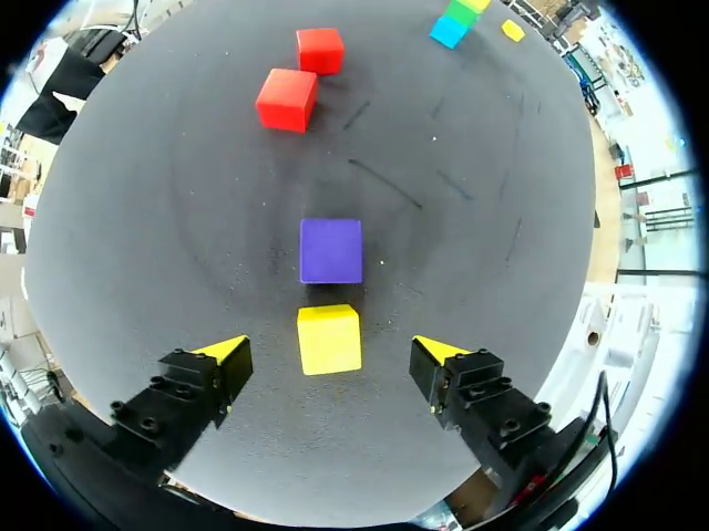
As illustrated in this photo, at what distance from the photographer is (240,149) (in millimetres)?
134

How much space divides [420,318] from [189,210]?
16.9 centimetres

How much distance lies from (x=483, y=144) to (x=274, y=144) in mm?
169

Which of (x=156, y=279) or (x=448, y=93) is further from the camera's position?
(x=448, y=93)

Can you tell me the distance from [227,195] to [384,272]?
0.364ft

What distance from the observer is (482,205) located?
0.506ft

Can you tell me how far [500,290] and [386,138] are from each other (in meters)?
0.147

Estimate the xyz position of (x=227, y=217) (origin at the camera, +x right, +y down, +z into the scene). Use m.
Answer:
(-0.069, -0.025, 0.133)

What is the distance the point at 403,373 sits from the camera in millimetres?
146

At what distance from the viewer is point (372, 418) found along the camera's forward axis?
14.3 centimetres

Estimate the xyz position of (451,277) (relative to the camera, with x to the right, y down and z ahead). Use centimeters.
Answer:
(7.9, 1.4, 15.0)

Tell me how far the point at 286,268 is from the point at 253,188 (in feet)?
0.178

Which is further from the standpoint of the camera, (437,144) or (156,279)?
(437,144)

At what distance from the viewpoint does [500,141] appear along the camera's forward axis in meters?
0.159

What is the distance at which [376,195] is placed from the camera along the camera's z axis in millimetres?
144

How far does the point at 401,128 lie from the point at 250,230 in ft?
0.412

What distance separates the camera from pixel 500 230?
156 millimetres

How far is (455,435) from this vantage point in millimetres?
153

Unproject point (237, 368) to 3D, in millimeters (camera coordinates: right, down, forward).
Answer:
(-45, 49, 88)

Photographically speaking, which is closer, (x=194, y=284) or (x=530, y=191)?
(x=194, y=284)

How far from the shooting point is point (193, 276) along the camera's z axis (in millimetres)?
129
